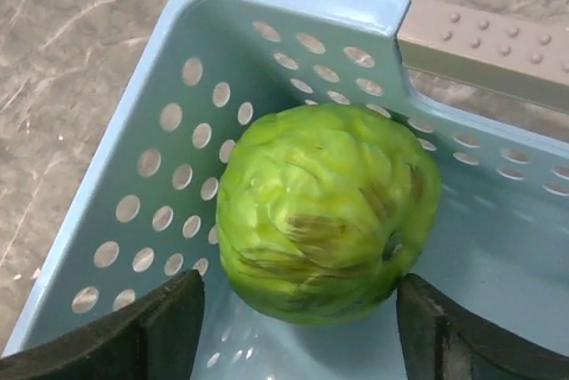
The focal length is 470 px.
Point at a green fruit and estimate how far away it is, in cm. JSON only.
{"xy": [328, 195], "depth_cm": 11.8}
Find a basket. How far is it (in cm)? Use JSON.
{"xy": [561, 240], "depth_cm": 16.1}
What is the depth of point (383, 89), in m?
0.13
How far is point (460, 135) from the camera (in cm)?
13.9
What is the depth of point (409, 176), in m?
0.13
